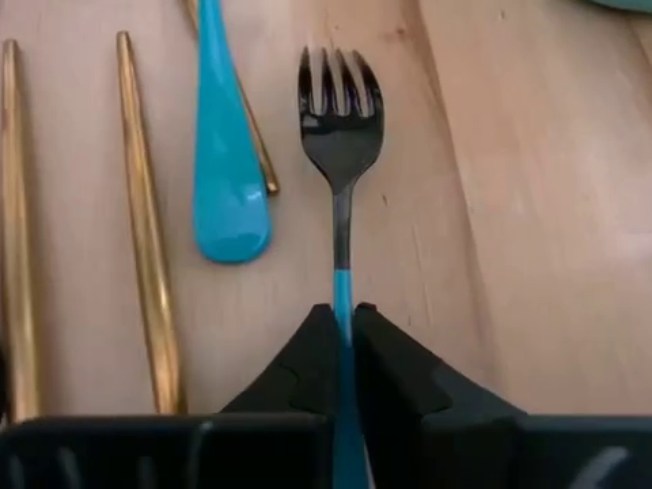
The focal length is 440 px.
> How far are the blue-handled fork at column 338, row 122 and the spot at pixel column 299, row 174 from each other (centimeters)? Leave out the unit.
1.7
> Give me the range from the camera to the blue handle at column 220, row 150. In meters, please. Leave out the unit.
0.113
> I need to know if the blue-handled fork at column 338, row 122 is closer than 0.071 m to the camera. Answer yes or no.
no
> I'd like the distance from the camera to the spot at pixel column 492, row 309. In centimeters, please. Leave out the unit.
11.6
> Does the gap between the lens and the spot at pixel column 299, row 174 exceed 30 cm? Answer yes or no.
no
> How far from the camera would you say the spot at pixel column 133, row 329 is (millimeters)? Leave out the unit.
103
